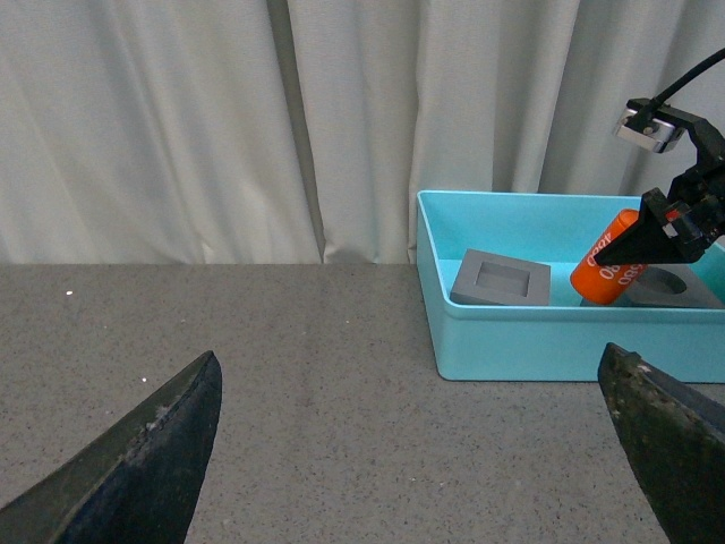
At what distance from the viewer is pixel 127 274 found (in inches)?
23.55

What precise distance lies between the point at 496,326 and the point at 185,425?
13.91 inches

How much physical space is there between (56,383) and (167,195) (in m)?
0.254

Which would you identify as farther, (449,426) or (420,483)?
(449,426)

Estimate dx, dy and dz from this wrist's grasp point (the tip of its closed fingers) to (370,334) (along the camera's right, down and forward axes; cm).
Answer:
(0.0, 4.4, 40.8)

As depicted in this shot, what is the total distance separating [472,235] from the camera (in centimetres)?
61.5

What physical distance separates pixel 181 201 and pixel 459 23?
38.7 cm

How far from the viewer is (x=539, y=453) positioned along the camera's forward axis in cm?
38.6

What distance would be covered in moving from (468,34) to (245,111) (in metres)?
0.254

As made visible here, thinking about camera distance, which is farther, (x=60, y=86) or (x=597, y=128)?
(x=597, y=128)

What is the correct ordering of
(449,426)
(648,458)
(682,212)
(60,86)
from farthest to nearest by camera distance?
1. (60,86)
2. (449,426)
3. (682,212)
4. (648,458)

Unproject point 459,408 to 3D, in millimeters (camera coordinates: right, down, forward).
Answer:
(92, 122, 425)

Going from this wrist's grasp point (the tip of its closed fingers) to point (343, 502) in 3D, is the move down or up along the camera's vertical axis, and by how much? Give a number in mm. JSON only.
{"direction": "down", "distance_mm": 154}

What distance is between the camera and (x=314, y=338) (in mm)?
502

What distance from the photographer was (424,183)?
1.871 ft

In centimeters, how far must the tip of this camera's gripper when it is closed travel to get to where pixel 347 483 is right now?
29.8

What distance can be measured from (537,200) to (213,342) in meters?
0.440

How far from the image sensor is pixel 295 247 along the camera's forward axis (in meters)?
0.615

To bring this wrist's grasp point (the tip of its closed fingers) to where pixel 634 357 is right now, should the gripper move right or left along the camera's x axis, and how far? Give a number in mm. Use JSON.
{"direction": "right", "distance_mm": 45}

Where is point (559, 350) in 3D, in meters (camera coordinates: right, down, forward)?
(0.185, 0.067, 0.422)

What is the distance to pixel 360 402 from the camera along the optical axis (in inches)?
16.88

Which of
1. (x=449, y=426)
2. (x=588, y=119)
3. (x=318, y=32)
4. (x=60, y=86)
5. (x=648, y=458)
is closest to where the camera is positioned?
(x=648, y=458)

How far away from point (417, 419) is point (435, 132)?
0.320 meters

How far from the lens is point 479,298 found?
16.77 inches

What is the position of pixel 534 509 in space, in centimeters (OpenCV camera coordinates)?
(13.3, 17.7, 34.5)

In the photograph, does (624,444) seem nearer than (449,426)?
Yes

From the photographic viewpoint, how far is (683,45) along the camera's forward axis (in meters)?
0.523
